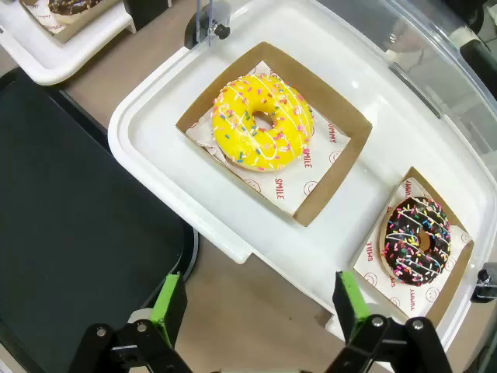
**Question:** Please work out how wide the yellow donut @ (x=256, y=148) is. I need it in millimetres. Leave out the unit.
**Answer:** 90

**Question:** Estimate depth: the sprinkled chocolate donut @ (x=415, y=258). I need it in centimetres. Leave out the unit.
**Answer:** 23.2

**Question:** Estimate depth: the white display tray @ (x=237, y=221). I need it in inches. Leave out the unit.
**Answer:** 9.9

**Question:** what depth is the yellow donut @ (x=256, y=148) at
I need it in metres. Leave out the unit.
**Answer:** 0.232

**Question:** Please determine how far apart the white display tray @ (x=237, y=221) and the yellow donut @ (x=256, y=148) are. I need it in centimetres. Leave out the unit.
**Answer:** 6.7

